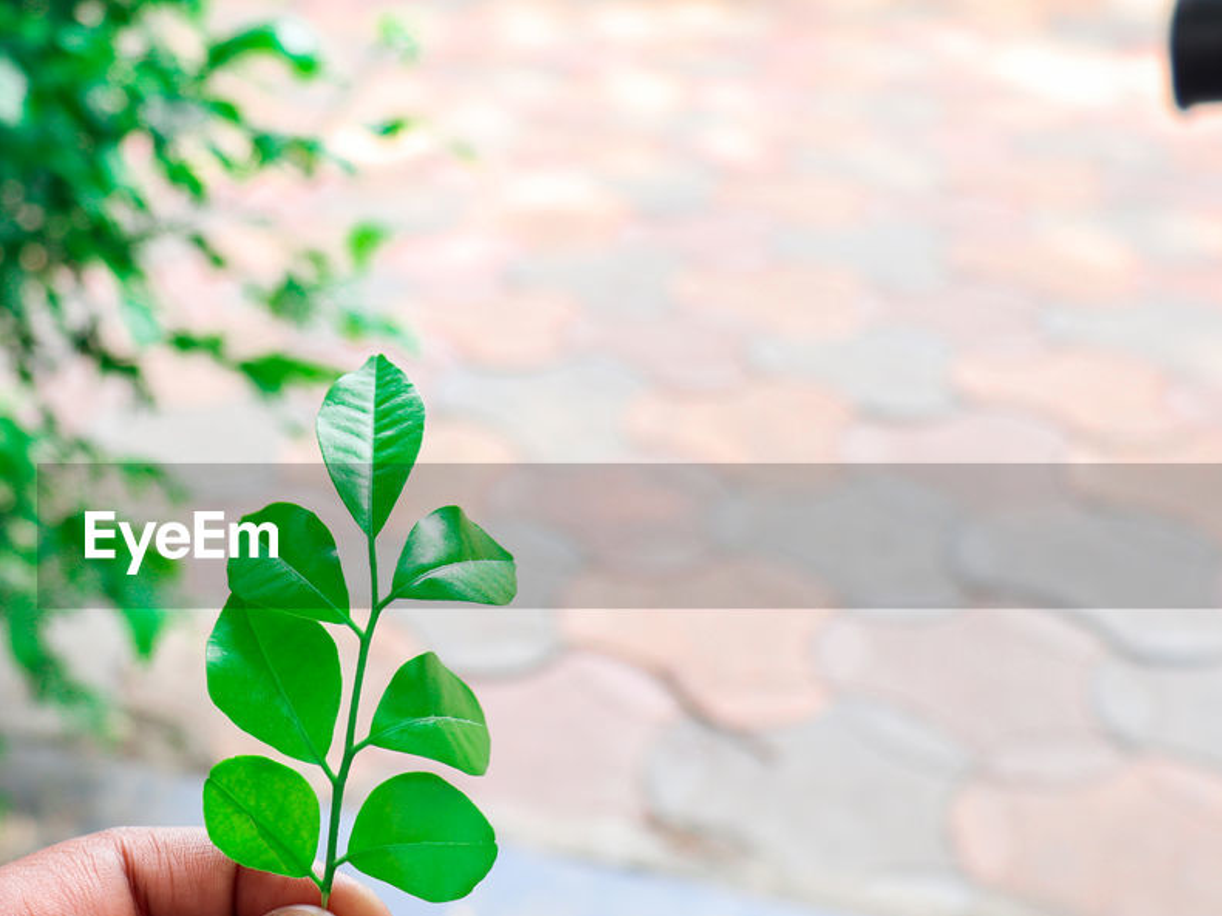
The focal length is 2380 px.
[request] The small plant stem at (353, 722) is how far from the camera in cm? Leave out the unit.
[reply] 45.3
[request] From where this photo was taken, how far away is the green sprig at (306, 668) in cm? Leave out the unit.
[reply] 44.3
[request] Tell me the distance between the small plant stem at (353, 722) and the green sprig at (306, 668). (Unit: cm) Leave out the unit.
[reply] 1.7
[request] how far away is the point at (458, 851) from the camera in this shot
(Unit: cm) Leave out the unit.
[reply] 45.0
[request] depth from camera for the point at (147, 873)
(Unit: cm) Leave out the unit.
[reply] 51.3
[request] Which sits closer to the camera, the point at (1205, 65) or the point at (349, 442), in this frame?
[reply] point at (349, 442)
